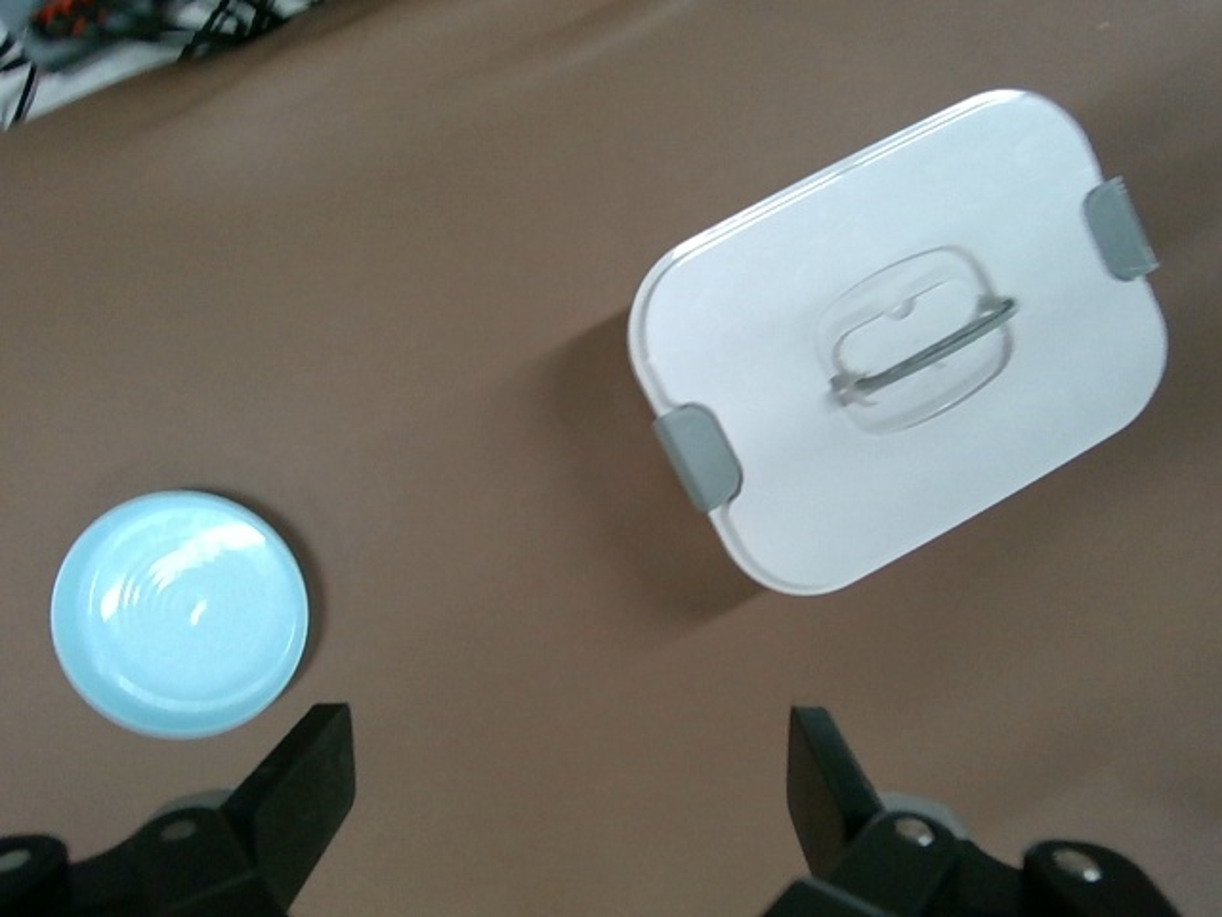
Is the white lidded box @ (898, 480)'s width under 30 cm? True or false? -> True
Ranking the blue plate @ (178, 612) and the white lidded box @ (898, 480) by distance from the camera, which comes out farther? -> The blue plate
What's the overall length of the white lidded box @ (898, 480)? -> 33.9 cm
